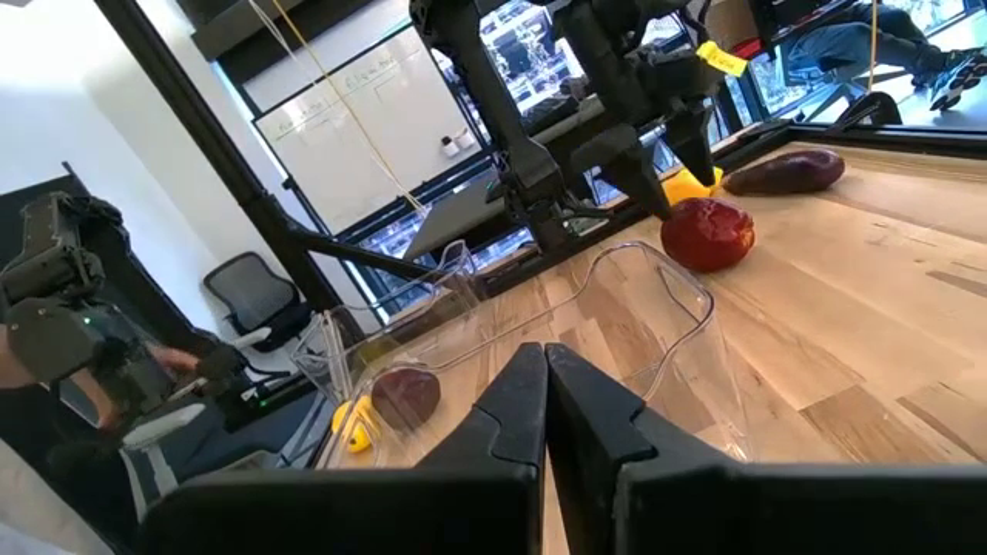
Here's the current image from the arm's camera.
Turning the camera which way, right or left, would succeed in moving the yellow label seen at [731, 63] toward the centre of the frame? Right.
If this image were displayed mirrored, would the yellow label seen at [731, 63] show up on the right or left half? Left.
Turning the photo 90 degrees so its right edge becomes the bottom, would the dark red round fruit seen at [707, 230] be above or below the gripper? Below.
